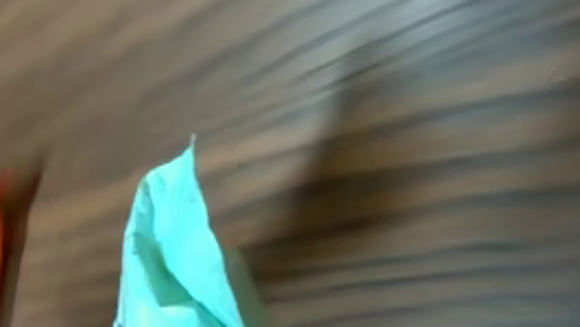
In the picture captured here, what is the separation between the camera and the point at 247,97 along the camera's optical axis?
14.9 centimetres

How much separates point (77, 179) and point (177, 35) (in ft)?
0.146

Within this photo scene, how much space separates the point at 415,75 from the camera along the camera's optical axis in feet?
0.453

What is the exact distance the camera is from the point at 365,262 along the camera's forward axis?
0.151 m

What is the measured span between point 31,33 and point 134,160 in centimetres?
3.8

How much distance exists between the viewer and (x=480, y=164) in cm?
13.9

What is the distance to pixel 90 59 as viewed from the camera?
15.8cm

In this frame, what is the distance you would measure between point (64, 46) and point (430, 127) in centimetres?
8.3

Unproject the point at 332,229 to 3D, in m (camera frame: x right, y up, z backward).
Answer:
(0.009, -0.014, -0.151)

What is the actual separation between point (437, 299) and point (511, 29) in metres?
0.055

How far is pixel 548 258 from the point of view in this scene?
139 mm

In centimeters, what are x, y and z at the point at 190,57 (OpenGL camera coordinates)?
(-2.1, 2.2, -15.1)

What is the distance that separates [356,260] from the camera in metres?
0.151

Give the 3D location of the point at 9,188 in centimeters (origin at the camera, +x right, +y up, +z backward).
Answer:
(-7.2, -0.6, -17.5)

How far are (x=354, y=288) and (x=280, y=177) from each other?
29 millimetres

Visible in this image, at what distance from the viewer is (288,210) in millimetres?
153

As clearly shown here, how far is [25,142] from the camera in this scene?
0.557 feet

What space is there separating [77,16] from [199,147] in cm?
4.0
